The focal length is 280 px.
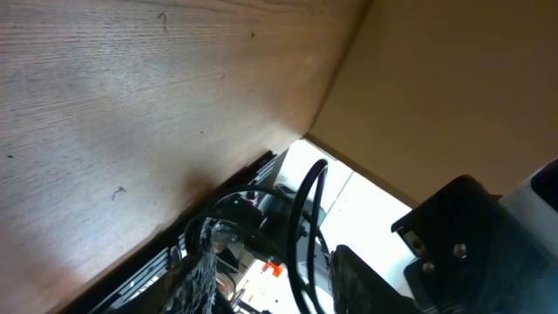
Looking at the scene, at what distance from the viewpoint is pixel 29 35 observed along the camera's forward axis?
0.150m

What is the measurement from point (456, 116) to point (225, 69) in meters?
0.705

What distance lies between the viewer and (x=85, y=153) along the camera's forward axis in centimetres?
22.2

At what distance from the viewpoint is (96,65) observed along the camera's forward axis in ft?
0.627

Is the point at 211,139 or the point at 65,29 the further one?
the point at 211,139

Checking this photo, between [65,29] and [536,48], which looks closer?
[65,29]

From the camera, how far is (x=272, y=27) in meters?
0.369

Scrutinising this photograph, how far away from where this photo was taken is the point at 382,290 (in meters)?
0.065

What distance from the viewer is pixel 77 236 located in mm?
264

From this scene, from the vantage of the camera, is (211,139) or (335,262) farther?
(211,139)

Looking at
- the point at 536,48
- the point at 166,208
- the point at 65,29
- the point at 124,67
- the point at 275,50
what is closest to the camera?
the point at 65,29

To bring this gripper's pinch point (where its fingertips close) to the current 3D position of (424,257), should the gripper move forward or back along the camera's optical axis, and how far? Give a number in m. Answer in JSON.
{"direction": "forward", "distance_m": 0.076}

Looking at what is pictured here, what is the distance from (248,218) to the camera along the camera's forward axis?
0.504 meters

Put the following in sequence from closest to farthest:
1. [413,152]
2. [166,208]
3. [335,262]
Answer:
[335,262]
[166,208]
[413,152]

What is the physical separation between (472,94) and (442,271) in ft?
2.462

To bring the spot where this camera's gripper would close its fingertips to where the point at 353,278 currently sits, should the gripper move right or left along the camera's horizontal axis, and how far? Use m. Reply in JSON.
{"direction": "right", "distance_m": 0.020}

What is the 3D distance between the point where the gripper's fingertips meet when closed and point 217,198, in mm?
422

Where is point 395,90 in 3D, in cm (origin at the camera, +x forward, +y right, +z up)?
(82.5, 33.8, 19.7)

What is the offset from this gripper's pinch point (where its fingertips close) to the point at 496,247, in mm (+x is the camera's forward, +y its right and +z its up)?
(43, 108, -11)

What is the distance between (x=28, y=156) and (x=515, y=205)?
29.3 cm

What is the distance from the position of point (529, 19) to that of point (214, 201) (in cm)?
80.7

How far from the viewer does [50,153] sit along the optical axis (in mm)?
196

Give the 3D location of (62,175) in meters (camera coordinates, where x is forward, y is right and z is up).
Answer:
(0.214, -0.166, -0.014)

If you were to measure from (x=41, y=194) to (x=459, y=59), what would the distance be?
87.5cm

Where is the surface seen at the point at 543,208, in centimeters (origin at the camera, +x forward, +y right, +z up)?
(13.8, 13.0, -2.5)

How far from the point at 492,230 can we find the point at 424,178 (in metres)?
0.786

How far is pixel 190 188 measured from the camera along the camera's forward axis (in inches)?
16.38
